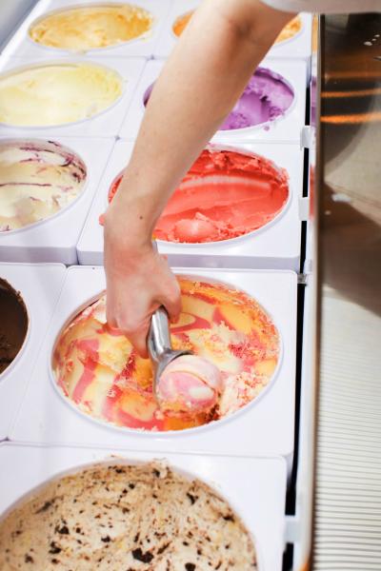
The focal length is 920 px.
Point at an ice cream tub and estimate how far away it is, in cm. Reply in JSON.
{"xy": [201, 438], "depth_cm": 88.0}
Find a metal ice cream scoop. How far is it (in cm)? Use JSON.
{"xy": [161, 345], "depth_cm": 90.9}
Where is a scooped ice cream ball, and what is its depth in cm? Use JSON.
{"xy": [189, 385], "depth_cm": 89.8}
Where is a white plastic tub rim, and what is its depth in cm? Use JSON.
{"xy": [168, 432], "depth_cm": 88.3}
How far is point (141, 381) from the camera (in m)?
1.006
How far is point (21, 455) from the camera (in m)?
0.876
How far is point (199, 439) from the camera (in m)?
0.879
